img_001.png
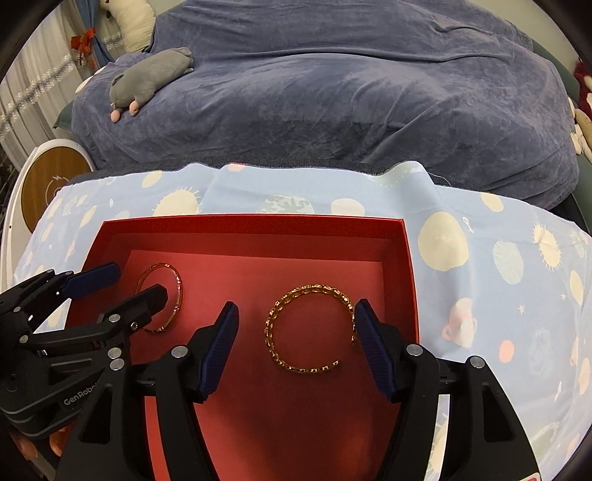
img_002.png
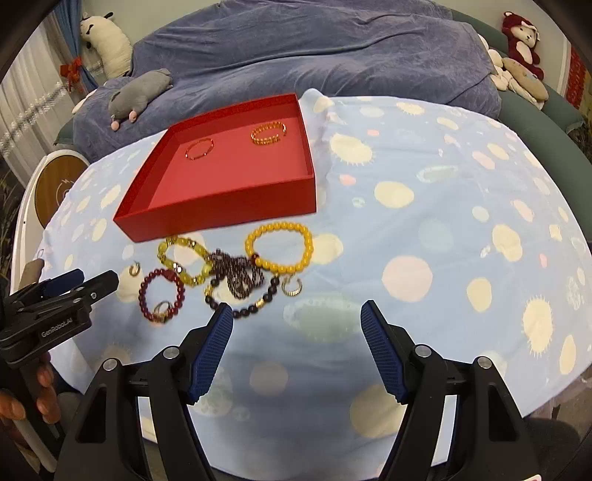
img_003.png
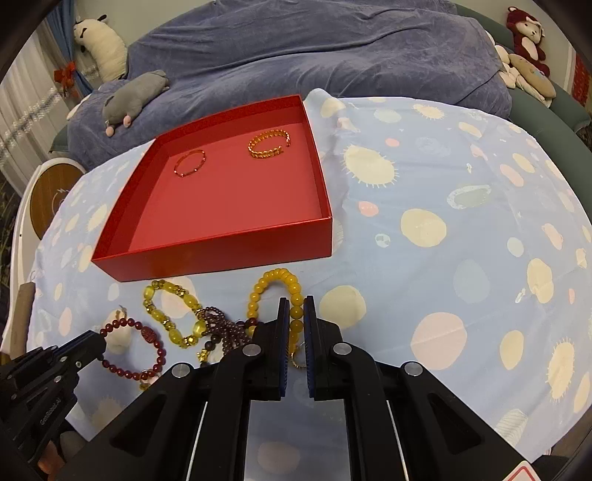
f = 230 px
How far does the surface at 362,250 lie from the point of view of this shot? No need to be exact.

186 millimetres

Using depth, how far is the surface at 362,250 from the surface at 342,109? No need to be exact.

229 millimetres

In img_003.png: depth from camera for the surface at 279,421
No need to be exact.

125 millimetres

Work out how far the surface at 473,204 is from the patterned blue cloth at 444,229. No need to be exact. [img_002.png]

70 millimetres

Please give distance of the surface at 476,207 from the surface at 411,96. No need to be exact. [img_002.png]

774 millimetres

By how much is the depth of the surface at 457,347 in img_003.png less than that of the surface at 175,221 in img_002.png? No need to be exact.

95 millimetres

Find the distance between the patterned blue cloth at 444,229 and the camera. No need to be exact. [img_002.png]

205 millimetres

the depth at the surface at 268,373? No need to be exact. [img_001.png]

130 millimetres

